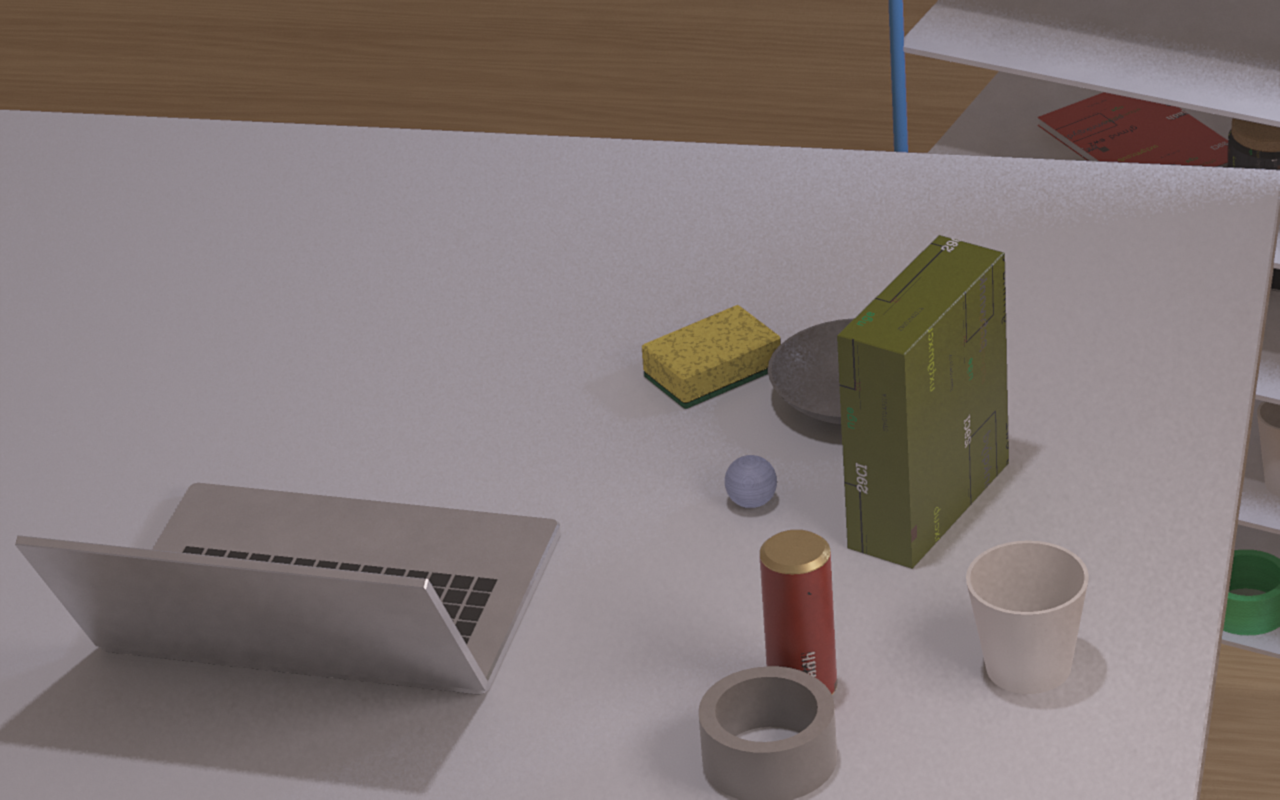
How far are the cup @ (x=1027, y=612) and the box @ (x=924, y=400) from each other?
Just about 0.7ft.
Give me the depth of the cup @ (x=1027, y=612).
9.7ft or so.
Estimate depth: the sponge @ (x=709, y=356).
The sponge @ (x=709, y=356) sits about 11.0ft away.
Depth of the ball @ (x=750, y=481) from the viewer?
Maybe 10.5ft.
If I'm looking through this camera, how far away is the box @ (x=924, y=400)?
It's roughly 10.1ft from the lens.
